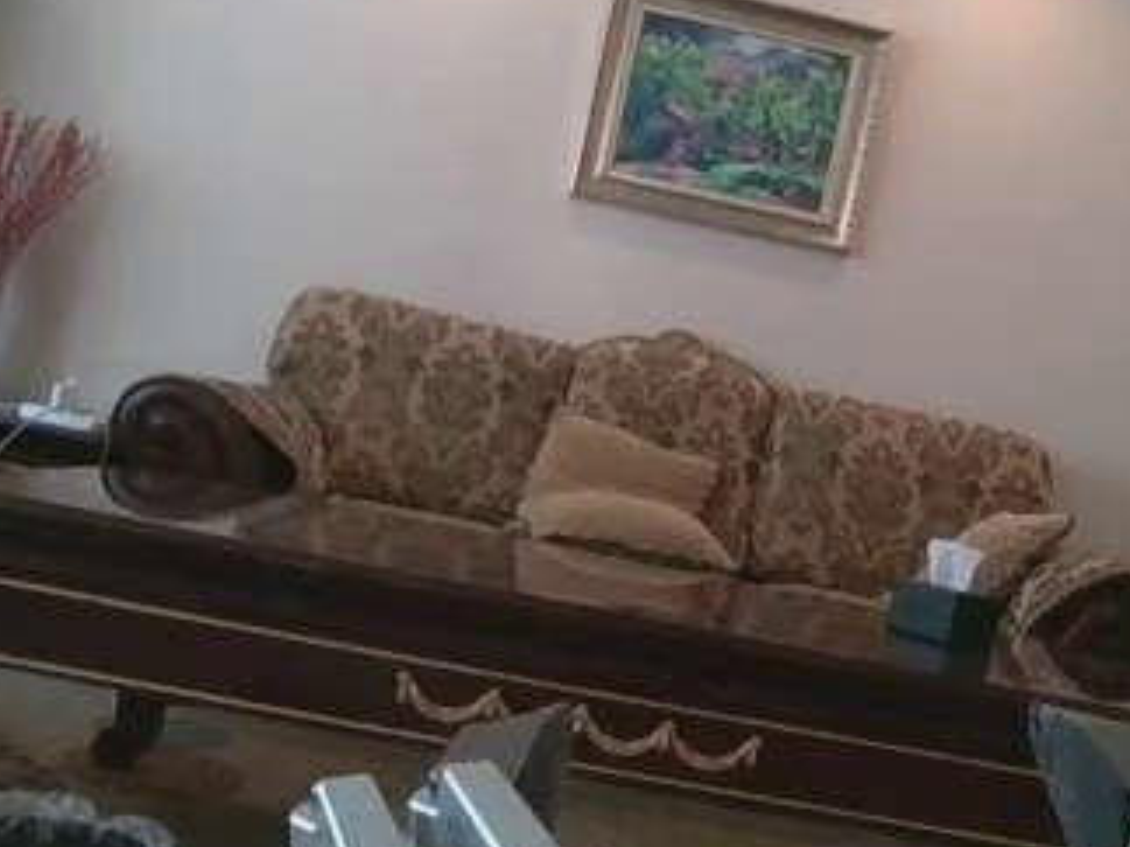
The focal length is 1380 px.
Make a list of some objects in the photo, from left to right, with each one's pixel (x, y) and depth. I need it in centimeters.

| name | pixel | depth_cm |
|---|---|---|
| beige pillow | [575, 453] | 347.0 |
| beige pillow | [638, 526] | 299.0 |
| tissue box | [921, 610] | 210.6 |
| beige pillow | [1012, 547] | 311.0 |

